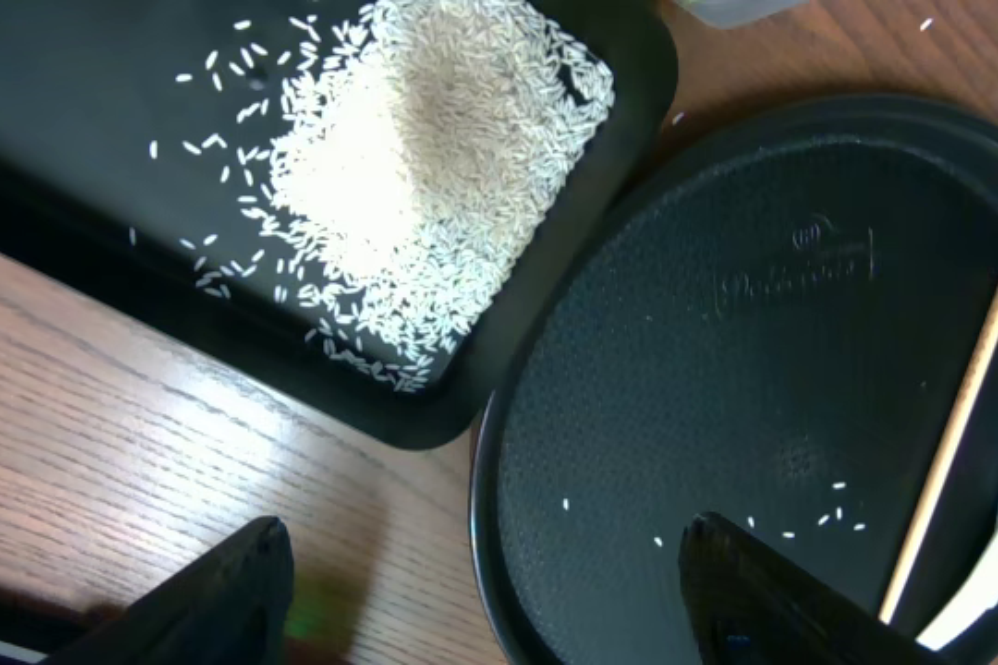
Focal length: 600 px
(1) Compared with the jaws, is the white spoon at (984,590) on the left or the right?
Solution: Easy: right.
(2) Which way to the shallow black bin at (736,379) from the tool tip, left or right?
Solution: Right for the shallow black bin at (736,379).
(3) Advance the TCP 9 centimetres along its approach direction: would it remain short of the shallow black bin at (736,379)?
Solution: yes
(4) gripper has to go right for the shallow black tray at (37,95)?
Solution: no
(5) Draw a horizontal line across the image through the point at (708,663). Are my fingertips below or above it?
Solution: In the image, the fingertips are above the point at (708,663).
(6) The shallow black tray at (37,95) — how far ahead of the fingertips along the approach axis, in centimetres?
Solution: Roughly 16.2 centimetres.
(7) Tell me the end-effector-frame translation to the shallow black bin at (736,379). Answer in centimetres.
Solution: Using the gripper's own axes, the move from the fingertips to the shallow black bin at (736,379) is 12.3 centimetres to the right, 7.9 centimetres down and 18.6 centimetres forward.
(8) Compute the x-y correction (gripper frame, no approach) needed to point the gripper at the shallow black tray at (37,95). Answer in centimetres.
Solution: Move the gripper 16.4 centimetres to the left and 5.5 centimetres up.
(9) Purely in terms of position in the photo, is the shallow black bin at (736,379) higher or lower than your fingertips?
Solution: In the photo, the shallow black bin at (736,379) appears higher than the fingertips.
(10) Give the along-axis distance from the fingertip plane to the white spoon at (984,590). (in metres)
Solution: 0.178 metres.
